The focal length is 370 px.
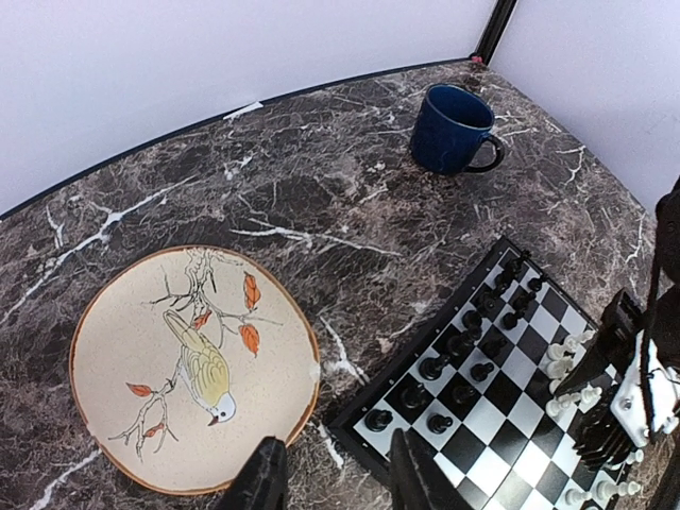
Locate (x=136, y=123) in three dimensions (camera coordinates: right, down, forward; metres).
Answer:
(-0.243, -0.166, 0.392)

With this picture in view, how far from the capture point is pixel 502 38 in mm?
673

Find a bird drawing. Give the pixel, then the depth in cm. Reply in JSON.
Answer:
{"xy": [203, 367], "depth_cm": 26.6}

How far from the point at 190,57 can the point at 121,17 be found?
0.106 m

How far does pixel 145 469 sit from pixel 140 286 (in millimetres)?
152

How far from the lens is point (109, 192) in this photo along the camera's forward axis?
354 mm

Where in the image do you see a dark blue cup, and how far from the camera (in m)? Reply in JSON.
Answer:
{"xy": [452, 128], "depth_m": 0.373}

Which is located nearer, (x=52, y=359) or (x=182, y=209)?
(x=52, y=359)

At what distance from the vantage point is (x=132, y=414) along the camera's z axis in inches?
9.21

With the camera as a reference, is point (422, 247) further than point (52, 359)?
Yes

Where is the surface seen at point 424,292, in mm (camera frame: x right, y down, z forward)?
(91, 35, 345)

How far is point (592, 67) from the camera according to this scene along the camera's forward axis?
0.524 meters

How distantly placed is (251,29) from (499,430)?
51.2 cm

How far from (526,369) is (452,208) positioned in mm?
201

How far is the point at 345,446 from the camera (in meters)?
0.247

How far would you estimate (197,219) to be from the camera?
35.1cm

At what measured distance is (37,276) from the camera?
0.946 feet

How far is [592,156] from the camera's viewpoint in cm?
55.5

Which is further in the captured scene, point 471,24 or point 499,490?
point 471,24
